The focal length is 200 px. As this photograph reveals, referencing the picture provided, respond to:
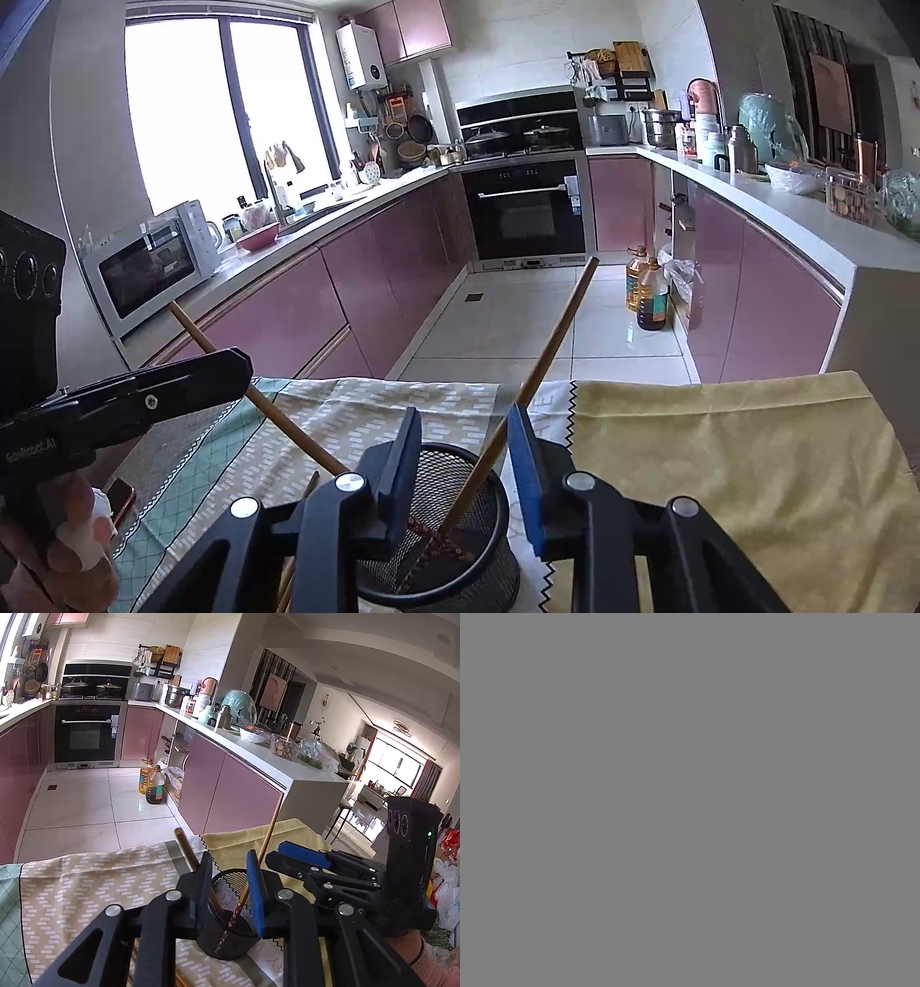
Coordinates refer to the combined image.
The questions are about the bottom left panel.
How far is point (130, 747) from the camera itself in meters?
2.096

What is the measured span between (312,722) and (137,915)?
16.582ft

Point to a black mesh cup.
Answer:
(223, 923)

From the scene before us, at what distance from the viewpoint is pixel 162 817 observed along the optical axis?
5.321 ft

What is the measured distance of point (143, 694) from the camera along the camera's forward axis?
1932 mm

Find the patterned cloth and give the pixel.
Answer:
(79, 888)

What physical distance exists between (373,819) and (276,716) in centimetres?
308.6

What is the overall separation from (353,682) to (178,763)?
3769mm

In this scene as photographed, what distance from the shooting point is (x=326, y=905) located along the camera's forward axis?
0.403 ft

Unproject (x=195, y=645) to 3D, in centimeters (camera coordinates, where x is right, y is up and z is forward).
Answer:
(-41.6, 190.4, 191.3)

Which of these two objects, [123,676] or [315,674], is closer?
[123,676]

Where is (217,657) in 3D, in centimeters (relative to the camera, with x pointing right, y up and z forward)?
(-12.2, 136.2, 157.3)

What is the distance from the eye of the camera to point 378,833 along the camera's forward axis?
10.411 feet

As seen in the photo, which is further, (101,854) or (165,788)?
(165,788)

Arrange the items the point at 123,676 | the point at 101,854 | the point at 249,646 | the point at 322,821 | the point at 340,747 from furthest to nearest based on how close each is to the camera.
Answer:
the point at 340,747 → the point at 123,676 → the point at 249,646 → the point at 322,821 → the point at 101,854

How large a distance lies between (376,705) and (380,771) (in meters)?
2.410

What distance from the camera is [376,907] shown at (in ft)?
0.331

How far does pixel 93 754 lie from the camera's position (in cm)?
185.6

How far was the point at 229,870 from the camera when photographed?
224 mm
